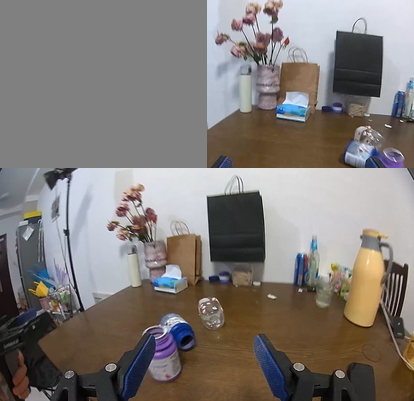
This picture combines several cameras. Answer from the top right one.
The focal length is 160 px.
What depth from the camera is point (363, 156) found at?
0.325 meters

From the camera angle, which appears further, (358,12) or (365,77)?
(358,12)

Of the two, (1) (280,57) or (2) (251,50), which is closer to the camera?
(2) (251,50)

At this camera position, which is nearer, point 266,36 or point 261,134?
point 261,134

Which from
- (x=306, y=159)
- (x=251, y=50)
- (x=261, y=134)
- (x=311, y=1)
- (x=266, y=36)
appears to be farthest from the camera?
(x=311, y=1)

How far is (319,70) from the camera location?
33.36 inches

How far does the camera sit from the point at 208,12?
2.752 feet

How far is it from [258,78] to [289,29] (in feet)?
1.088

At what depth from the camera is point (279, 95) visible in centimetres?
85.3

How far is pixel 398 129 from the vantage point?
653 millimetres

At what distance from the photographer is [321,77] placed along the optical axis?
0.886 meters

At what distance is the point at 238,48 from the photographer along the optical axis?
0.664m

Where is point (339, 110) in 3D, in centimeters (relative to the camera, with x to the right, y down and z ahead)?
(16.5, 14.4, 85.9)

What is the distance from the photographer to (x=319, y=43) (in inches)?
34.07

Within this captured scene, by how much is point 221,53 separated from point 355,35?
795 millimetres

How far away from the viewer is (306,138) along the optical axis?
50.2cm

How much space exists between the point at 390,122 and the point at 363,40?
1.501ft

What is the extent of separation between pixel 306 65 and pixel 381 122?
498mm

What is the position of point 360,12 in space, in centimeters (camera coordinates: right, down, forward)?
(30.2, -43.9, 84.2)

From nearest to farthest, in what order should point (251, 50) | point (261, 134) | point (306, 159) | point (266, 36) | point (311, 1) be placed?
point (306, 159) < point (261, 134) < point (266, 36) < point (251, 50) < point (311, 1)

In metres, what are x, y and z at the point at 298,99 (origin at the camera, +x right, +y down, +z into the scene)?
(-0.053, 0.070, 0.714)

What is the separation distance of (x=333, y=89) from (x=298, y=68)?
213 mm

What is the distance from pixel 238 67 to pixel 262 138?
0.571 m
